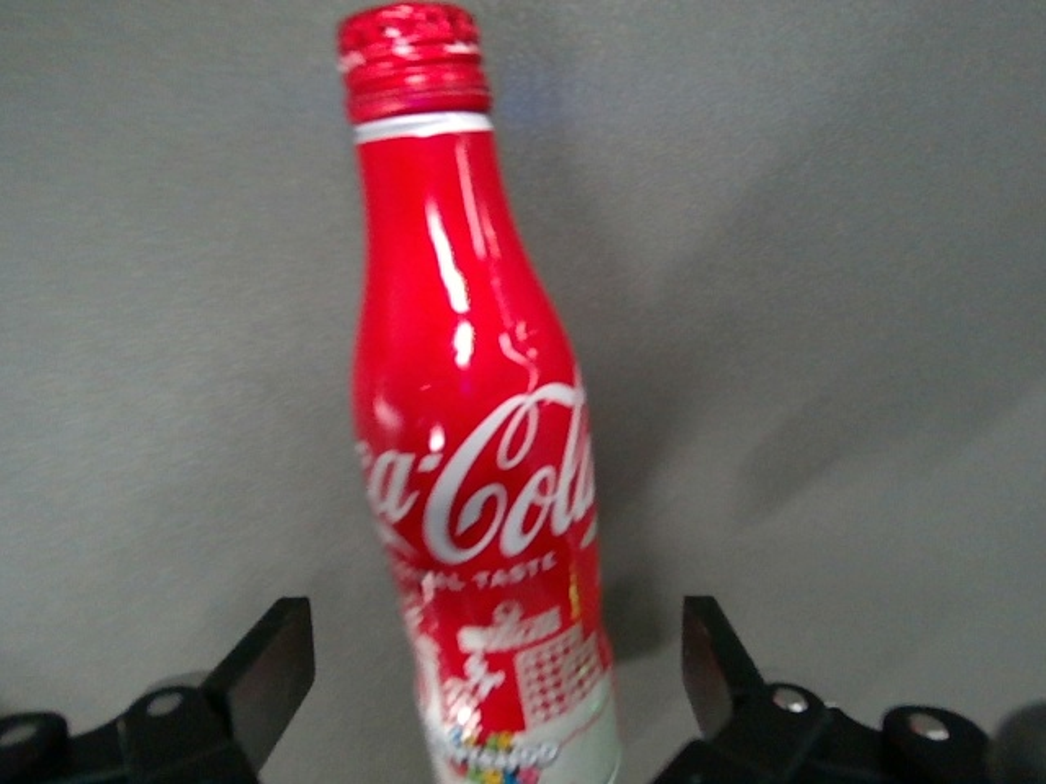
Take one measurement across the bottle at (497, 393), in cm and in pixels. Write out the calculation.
Actual span ≈ 4.4 cm
Opposite edges: (353, 412), (580, 383)
Apparent span = √((580 − 353)² + (412 − 383)²) = 229 px
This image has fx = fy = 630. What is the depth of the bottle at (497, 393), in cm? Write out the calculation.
Depth = focal length × actual span ÷ apparent span = 630 × 4.4 ÷ 229 = 12.1 cm
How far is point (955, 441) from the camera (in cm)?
18.1
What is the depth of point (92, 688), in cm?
18.6
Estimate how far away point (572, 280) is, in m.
0.159
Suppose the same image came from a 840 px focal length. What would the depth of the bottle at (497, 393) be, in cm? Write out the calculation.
Depth = focal length × actual span ÷ apparent span = 840 × 4.4 ÷ 229 = 16.1 cm
